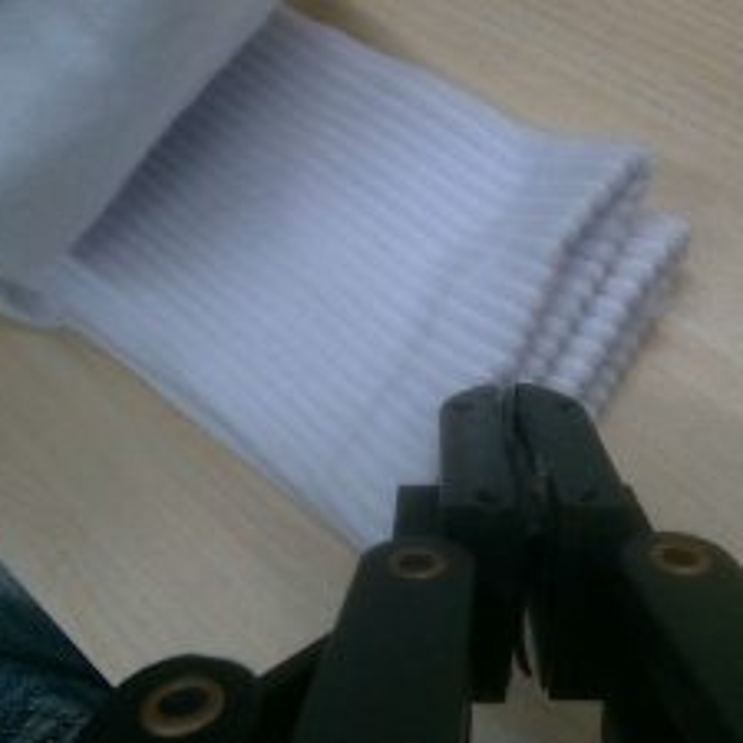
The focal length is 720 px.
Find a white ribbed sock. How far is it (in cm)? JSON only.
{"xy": [364, 252], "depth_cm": 11.5}
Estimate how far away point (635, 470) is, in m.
0.12
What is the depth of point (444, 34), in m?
0.14
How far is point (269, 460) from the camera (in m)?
0.13
